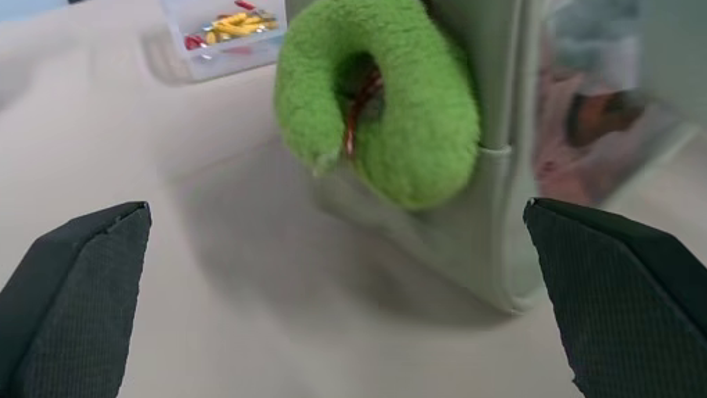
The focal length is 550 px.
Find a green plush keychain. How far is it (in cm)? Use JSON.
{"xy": [411, 147], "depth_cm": 13.6}
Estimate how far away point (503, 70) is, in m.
0.133
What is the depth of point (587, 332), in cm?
8.3
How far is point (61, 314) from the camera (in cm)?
6.6
